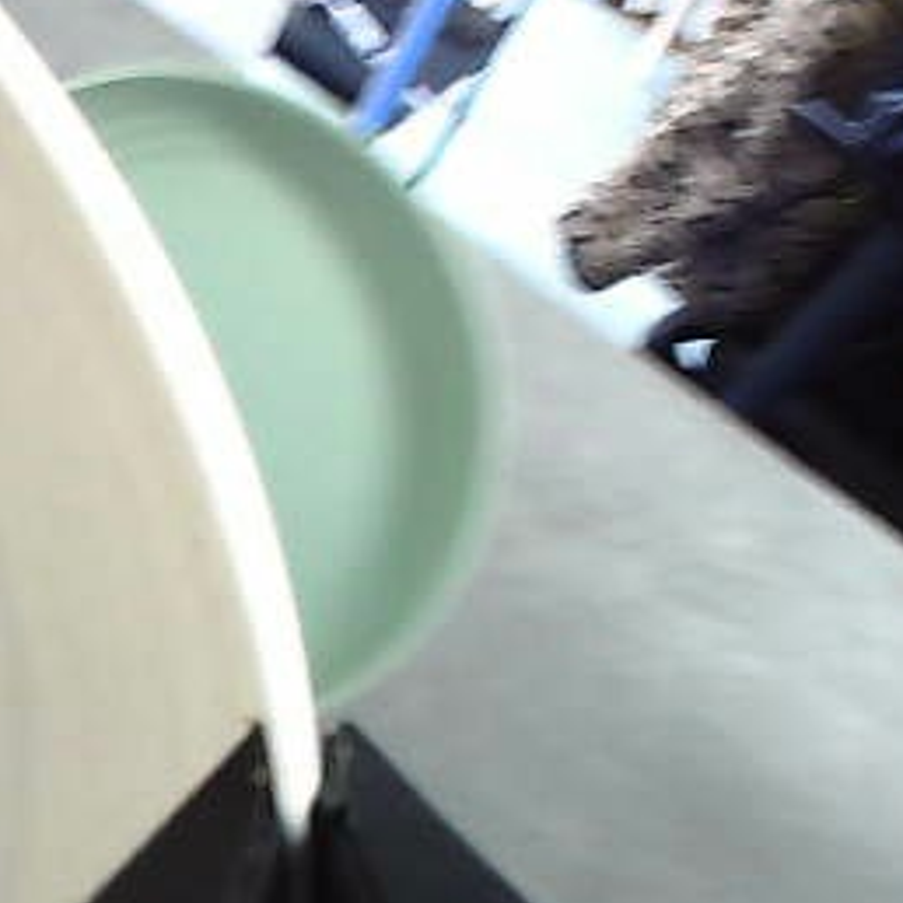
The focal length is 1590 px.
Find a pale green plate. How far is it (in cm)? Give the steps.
Position in the image: (341, 313)
Endpoints: (233, 79), (445, 601)
Span in the image = sqrt((445 - 233)^2 + (601 - 79)^2) = 563 px
True span: about 16.0 cm
Depth = focal length * true span / span in the image = 1590 * 16.0 / 563 = 45.2 cm
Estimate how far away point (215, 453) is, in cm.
11.4
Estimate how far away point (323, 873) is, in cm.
11.4
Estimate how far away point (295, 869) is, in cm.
11.8
